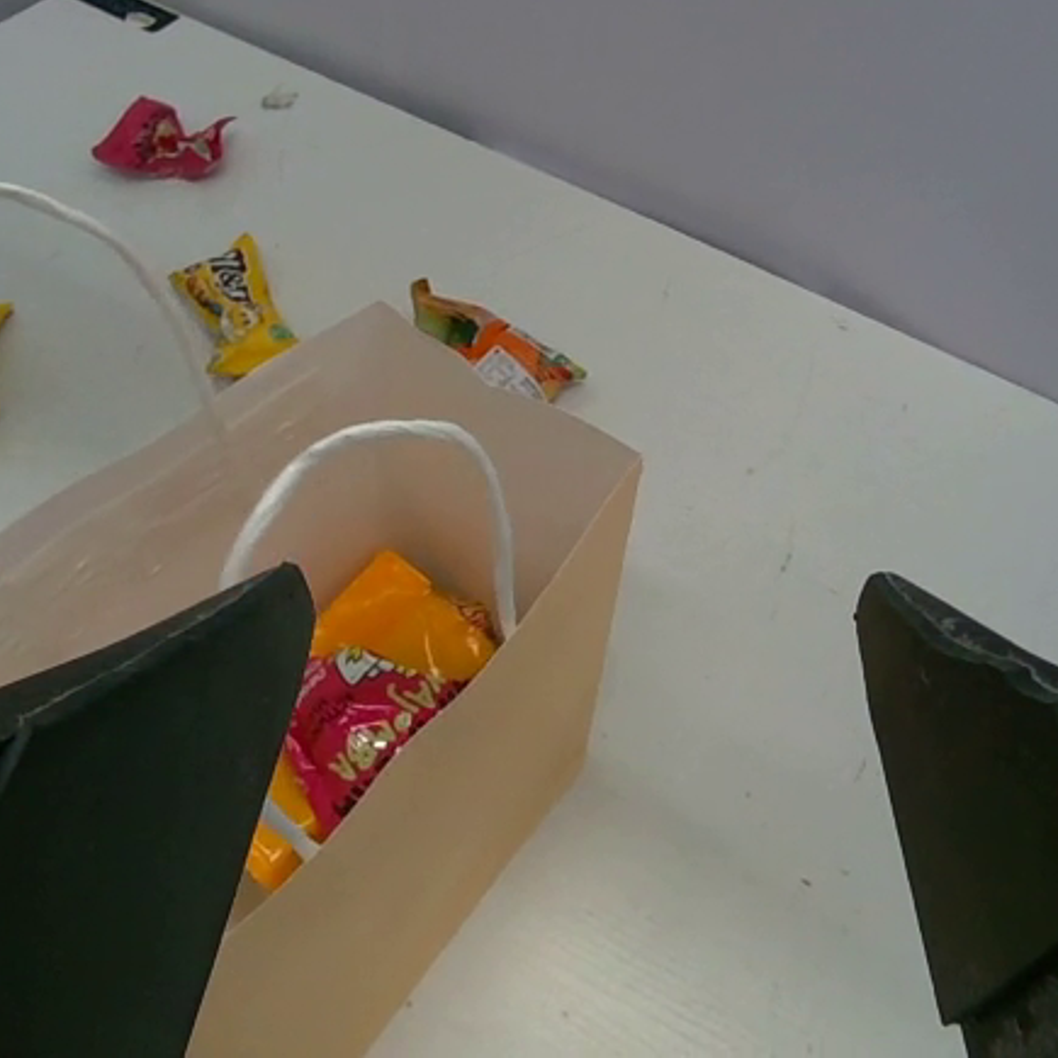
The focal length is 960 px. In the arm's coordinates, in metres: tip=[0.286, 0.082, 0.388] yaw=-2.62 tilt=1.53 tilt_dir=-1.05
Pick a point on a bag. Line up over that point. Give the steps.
Bag: at (322, 959)
Where the gripper would land: (538, 998)
Gap right in the picture: about -0.066 m
Gap up in the picture: about -0.021 m (measured in the arm's xy plane; from this camera angle, the point appears above the landing spot)
Picture right, in the arm's axes = (cos(yaw), sin(yaw)) = (cos(-2.62), sin(-2.62)) = (-0.867, -0.498)
Picture up, in the arm's axes = (-sin(yaw), cos(yaw)) = (0.498, -0.867)
Move = gap right * picture right + gap up * picture up = -0.066 * (-0.867, -0.498) + (-0.021) * (0.498, -0.867) = (0.047, 0.051) m
Target = tip + move = (0.286, 0.082) + (0.047, 0.051) = (0.333, 0.133) m
Distance to move = sqrt(0.047^2 + 0.051^2) = 0.069 m
Lined up already (within 0.02 m)? 0.069 >= 0.02, so no
